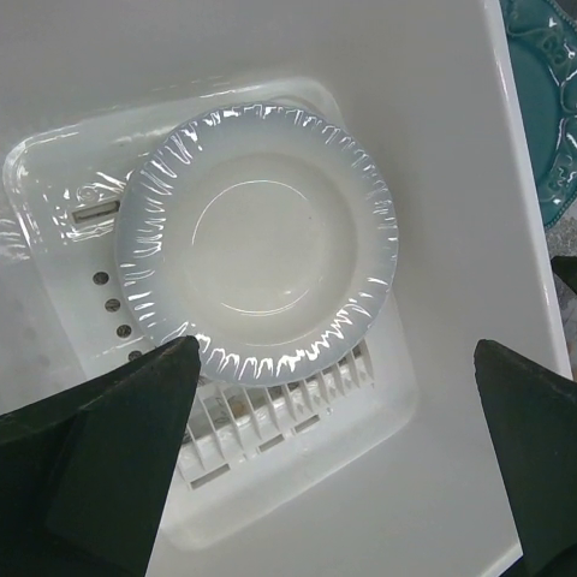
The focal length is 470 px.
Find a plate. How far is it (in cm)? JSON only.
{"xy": [257, 227], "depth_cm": 32.8}
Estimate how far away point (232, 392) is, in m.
0.338
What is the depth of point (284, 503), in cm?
36.5
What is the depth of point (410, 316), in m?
0.388
